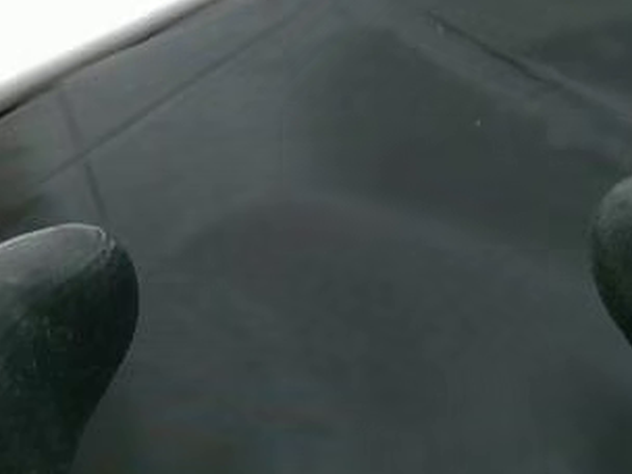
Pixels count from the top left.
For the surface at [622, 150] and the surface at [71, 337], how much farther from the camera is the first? 13.2 cm
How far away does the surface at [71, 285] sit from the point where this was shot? 8.4 cm
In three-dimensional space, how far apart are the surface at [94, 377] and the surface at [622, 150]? 16.4 cm
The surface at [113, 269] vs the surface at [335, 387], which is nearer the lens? The surface at [113, 269]
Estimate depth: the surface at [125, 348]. 10.6 cm
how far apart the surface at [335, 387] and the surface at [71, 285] 11.2 cm
